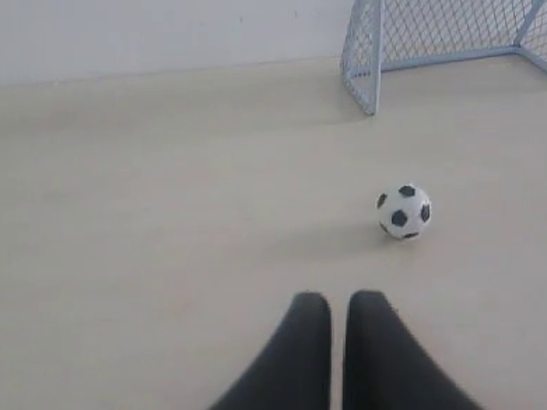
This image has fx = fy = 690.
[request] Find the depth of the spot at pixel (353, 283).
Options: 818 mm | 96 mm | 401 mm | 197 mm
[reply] 401 mm
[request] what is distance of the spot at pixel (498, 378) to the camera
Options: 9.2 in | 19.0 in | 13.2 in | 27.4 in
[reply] 13.2 in
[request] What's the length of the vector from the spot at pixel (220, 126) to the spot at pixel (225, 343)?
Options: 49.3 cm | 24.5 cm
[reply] 24.5 cm
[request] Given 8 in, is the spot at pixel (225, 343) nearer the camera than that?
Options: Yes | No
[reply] No
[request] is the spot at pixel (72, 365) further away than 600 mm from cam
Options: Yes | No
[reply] No
